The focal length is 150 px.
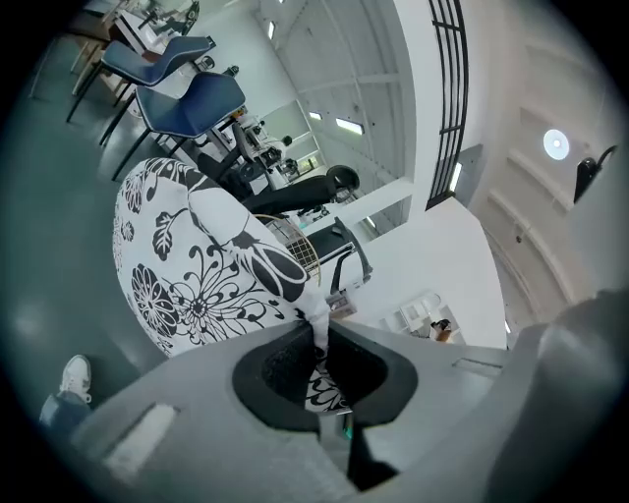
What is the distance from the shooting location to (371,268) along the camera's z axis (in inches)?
60.61

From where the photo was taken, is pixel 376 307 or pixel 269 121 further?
pixel 269 121

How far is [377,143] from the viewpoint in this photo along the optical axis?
2528 millimetres

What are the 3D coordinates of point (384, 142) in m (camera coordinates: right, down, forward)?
(1.282, -1.989, 2.299)

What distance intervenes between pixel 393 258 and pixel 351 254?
1.445m

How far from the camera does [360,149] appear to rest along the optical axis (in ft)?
10.833

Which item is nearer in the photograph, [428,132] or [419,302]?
[428,132]

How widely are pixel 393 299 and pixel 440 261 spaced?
1048 mm

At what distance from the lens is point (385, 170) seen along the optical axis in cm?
286.0

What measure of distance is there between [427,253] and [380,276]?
3.038 feet

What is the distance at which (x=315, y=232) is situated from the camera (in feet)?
5.134

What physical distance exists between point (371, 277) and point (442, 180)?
246.0cm

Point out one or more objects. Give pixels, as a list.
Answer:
- cushion (192, 260)

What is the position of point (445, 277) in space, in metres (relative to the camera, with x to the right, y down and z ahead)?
(2.059, 0.464, 1.907)

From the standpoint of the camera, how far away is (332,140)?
4402 mm

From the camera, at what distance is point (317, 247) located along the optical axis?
4.890 feet

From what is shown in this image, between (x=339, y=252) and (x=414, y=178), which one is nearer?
(x=339, y=252)

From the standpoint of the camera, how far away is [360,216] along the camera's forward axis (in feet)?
7.016
